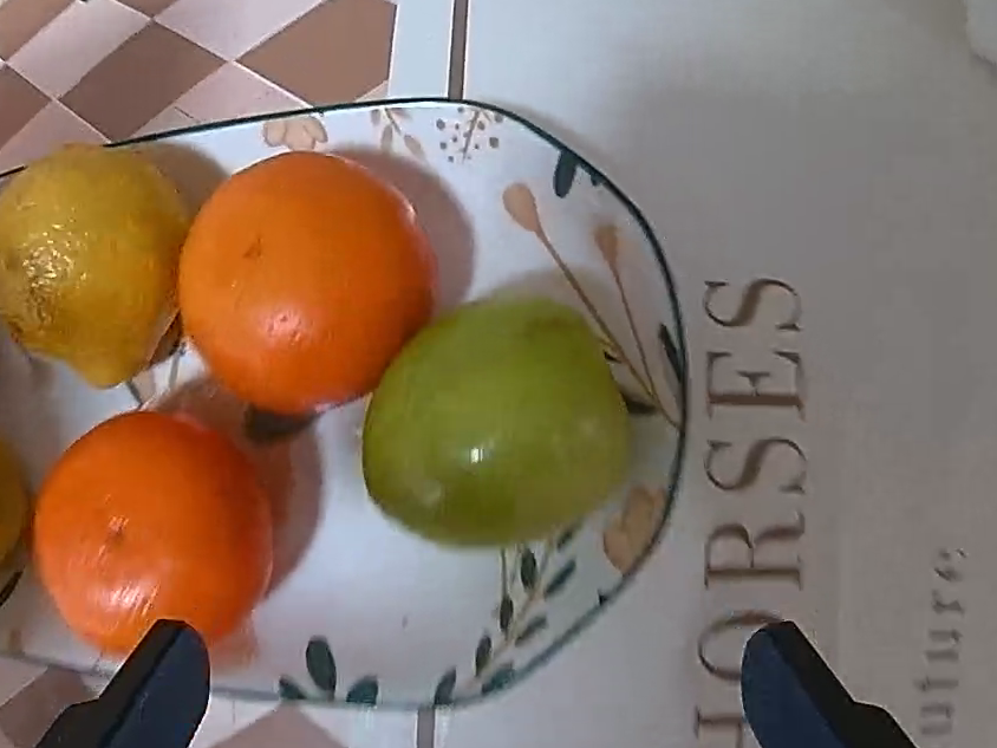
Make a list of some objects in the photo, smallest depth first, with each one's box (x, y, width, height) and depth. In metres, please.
1. green apple: [361, 299, 270, 247], 0.143 m
2. orange fruit: [32, 410, 241, 246], 0.154 m
3. orange fruit: [178, 152, 257, 263], 0.155 m

